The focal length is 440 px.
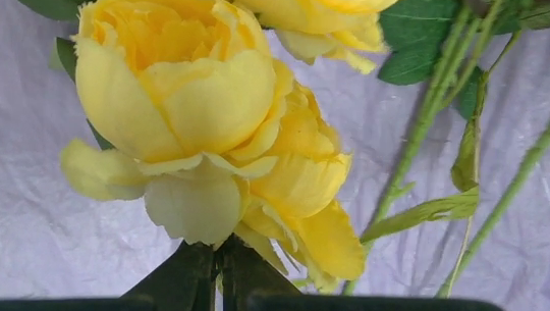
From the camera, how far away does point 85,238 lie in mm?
208

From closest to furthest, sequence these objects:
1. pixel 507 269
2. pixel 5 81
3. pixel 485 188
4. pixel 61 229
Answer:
pixel 5 81 < pixel 61 229 < pixel 485 188 < pixel 507 269

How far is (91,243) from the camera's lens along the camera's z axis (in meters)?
0.21

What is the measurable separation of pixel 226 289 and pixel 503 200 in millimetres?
230

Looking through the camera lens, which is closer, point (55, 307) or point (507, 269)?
point (55, 307)

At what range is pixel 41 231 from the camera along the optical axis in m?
0.20

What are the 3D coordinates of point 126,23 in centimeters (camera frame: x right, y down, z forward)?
(-2.9, -2.5, 8.3)

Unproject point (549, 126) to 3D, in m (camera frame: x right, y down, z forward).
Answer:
(0.147, -0.015, 0.256)

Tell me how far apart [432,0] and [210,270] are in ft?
0.57

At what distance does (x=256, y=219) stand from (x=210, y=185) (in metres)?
0.02

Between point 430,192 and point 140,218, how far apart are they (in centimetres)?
16.3

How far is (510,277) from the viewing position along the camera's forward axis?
0.29 meters

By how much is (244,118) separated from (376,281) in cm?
22.1

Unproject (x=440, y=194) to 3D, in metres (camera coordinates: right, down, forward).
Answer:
(0.094, 0.023, 0.264)

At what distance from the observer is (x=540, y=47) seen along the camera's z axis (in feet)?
0.79

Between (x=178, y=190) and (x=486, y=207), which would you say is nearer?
(x=178, y=190)

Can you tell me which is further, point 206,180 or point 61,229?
point 61,229

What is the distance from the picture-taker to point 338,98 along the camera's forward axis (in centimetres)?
22.7

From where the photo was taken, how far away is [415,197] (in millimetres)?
261

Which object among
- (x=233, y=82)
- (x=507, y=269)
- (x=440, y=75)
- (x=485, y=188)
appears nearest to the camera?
(x=233, y=82)

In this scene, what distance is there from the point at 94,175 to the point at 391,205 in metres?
0.20

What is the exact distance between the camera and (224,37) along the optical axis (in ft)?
0.27

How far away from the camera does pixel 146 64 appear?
82 millimetres
